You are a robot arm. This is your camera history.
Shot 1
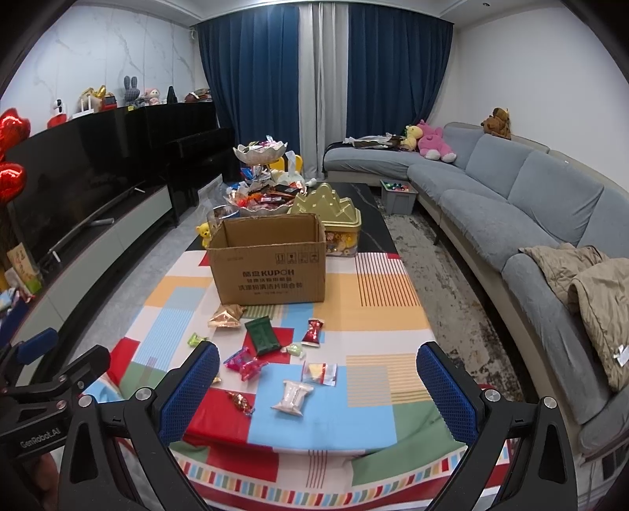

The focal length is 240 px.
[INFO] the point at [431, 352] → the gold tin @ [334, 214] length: 55.9 centimetres
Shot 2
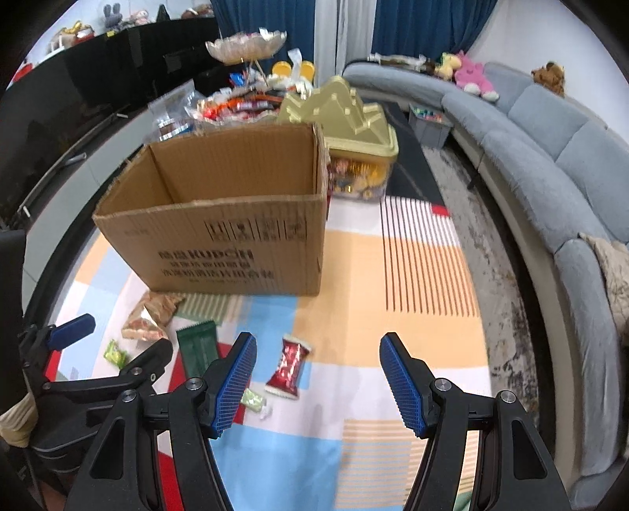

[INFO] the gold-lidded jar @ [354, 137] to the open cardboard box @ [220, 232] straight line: 23.9 centimetres
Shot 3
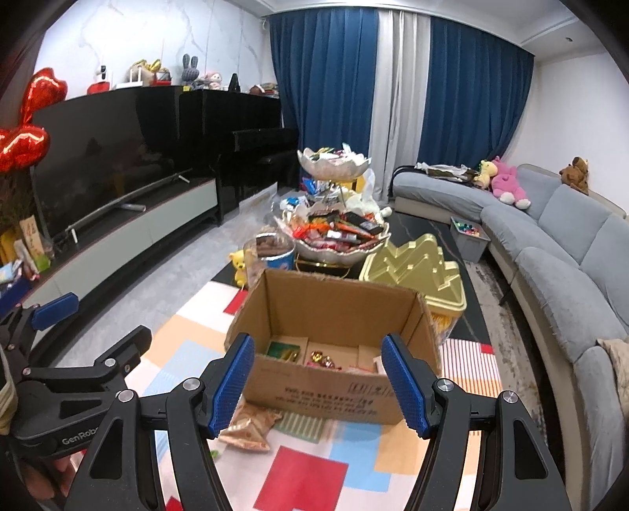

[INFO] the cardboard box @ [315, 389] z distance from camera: 24.6 centimetres
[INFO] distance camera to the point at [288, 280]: 35.2 centimetres
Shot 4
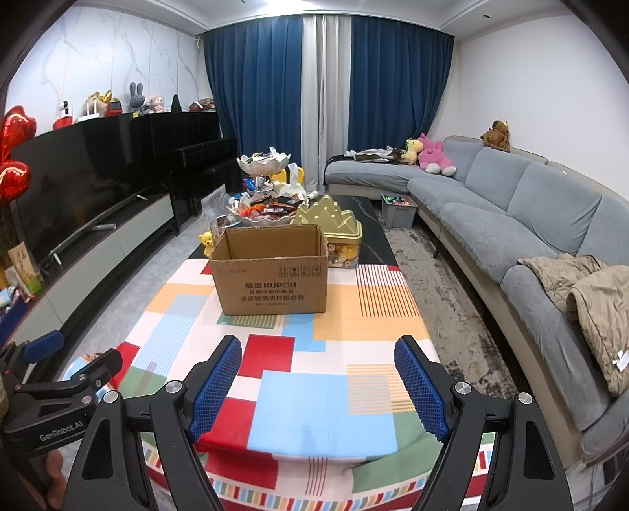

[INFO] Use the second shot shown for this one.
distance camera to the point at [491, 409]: 6.4 centimetres
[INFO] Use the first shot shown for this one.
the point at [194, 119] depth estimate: 200.7 centimetres
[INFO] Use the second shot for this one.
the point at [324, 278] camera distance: 30.5 centimetres
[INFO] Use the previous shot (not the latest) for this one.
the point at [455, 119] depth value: 187.2 centimetres
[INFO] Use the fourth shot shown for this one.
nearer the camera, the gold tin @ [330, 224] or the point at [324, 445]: The point at [324, 445]
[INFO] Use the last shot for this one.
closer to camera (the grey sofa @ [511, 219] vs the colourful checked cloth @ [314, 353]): The colourful checked cloth
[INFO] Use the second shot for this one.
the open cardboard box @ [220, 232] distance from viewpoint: 18.6 centimetres
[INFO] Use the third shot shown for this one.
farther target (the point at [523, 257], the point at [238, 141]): The point at [238, 141]
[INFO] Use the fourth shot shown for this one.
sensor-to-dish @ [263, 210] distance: 75.9 centimetres
